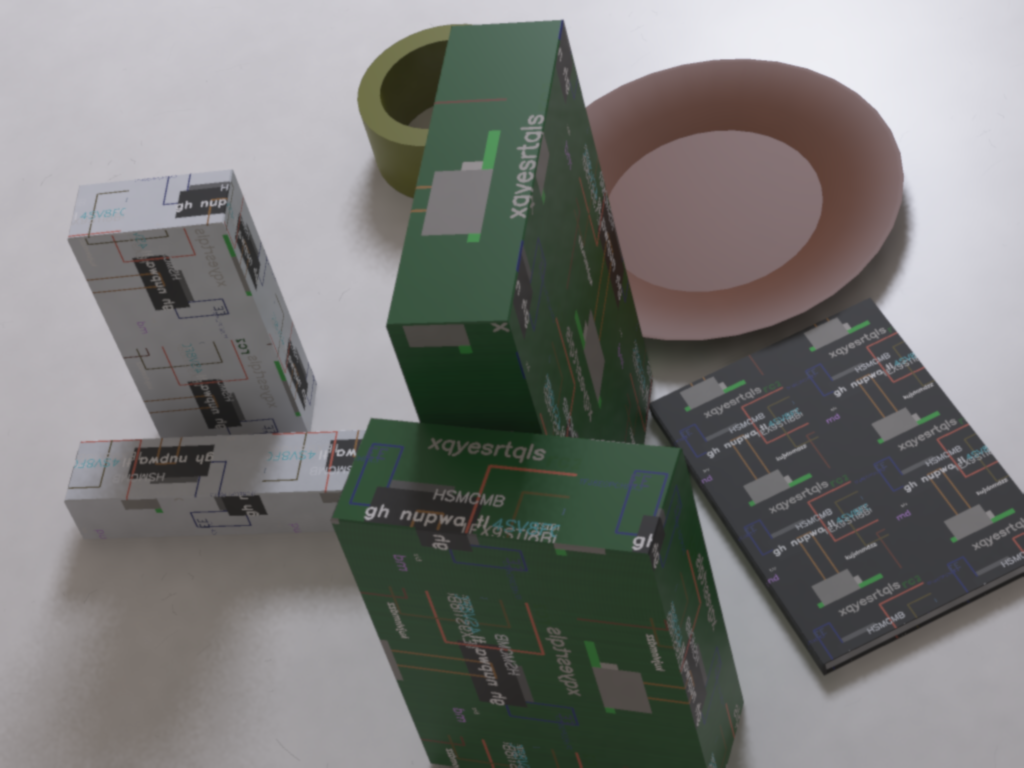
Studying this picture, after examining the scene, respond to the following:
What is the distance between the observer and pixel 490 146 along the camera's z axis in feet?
4.079

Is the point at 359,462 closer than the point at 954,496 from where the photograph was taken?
Yes

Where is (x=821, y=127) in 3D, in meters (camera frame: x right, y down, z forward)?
(0.180, -0.149, 1.574)

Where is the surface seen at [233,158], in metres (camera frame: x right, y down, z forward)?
(-0.172, -0.139, 1.674)

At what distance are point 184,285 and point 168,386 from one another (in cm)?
8.5

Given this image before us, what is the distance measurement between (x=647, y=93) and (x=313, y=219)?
213 millimetres

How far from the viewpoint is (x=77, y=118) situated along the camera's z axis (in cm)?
172.8

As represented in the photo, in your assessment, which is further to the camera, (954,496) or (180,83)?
(180,83)

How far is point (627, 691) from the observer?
1.247m

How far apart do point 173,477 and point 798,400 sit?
339mm

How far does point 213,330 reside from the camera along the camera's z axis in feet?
4.744

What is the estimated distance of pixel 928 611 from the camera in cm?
134.2

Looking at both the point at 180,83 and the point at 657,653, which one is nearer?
the point at 657,653

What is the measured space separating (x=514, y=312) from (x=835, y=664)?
28.4cm

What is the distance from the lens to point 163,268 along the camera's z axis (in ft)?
4.627

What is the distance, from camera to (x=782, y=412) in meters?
1.443

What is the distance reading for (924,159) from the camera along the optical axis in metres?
1.556
